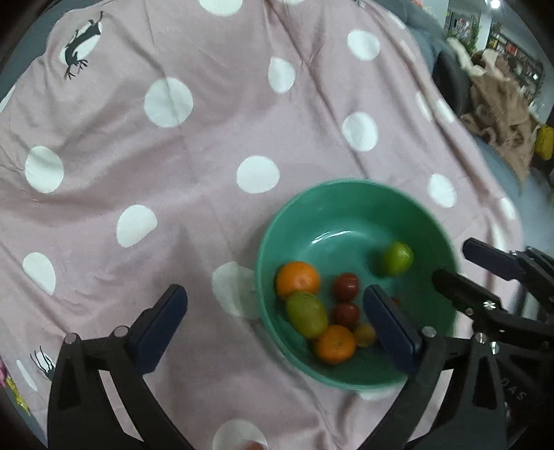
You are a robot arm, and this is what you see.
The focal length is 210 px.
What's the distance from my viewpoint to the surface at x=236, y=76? It's 9.9 in away.
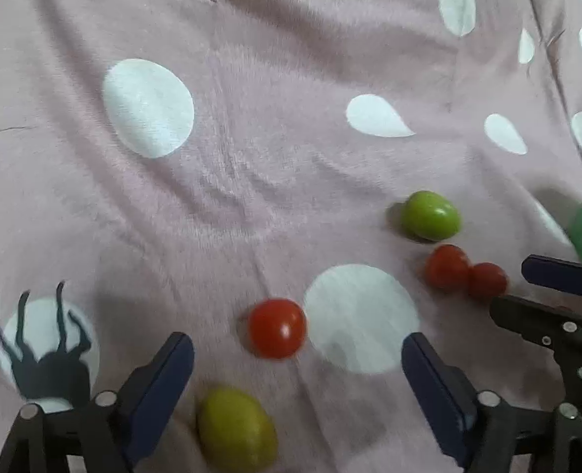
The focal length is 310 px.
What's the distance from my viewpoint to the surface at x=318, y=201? It's 8.2 in away.
